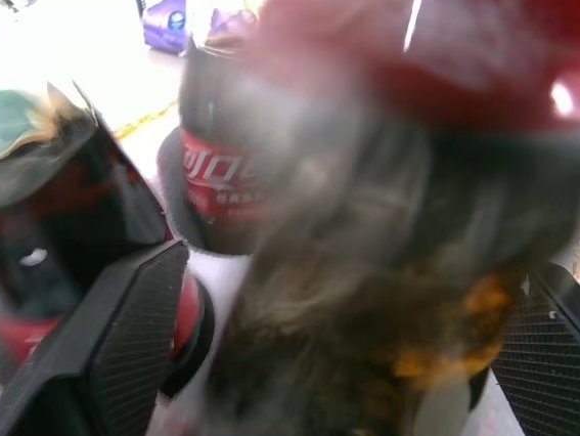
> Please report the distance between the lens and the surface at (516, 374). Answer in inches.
Measured from the camera, the surface at (516, 374) is 3 in away.
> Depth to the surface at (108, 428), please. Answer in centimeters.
The depth of the surface at (108, 428) is 6 cm.
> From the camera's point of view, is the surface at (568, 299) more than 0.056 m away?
Yes
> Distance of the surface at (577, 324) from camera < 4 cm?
No
